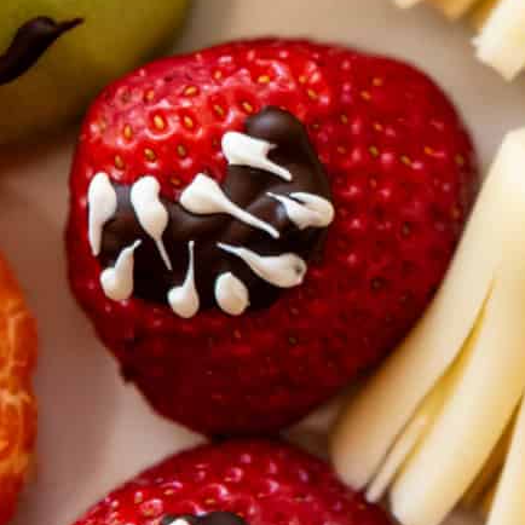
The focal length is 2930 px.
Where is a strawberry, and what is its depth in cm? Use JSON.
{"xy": [264, 223], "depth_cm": 30.4}
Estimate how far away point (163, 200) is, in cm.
30.6
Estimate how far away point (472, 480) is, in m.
0.32
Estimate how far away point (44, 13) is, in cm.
31.2
